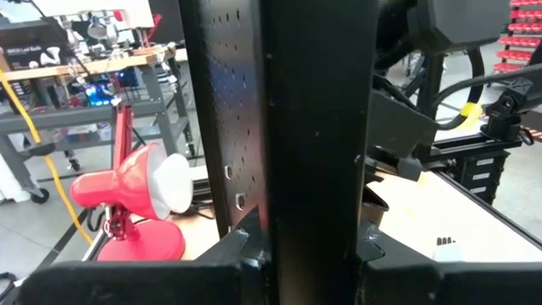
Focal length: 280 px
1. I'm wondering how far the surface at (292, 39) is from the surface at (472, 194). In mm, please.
591 millimeters
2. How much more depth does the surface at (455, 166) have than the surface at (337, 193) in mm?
561 millimeters
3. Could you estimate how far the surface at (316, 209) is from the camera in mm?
60 millimeters
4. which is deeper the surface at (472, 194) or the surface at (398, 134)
The surface at (472, 194)
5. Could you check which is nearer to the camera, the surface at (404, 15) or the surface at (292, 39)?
The surface at (292, 39)
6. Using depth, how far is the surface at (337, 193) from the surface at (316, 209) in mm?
6 millimeters
